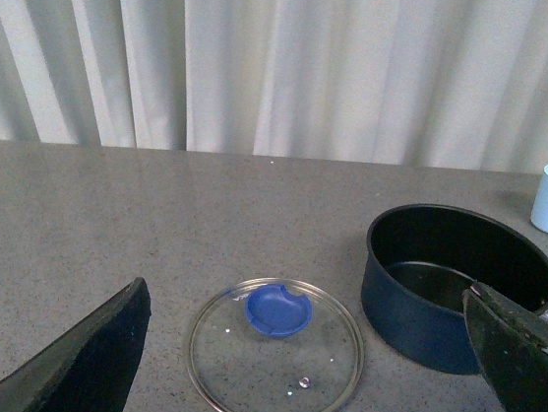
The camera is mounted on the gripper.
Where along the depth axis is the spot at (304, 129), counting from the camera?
73.6 centimetres
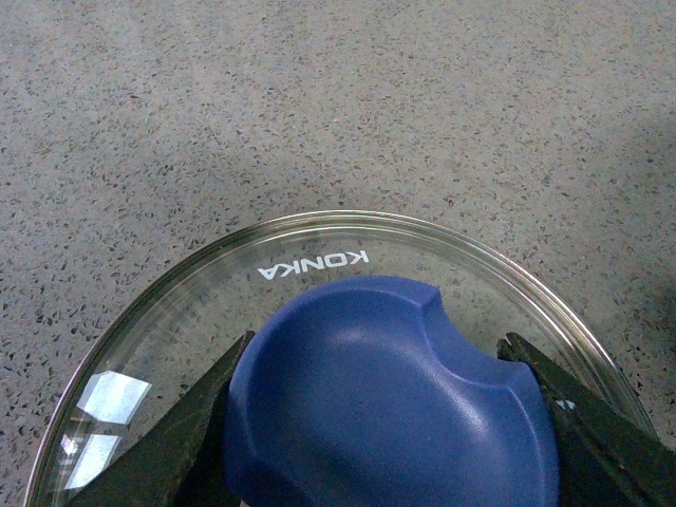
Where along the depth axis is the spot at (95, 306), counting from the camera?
14.7 centimetres
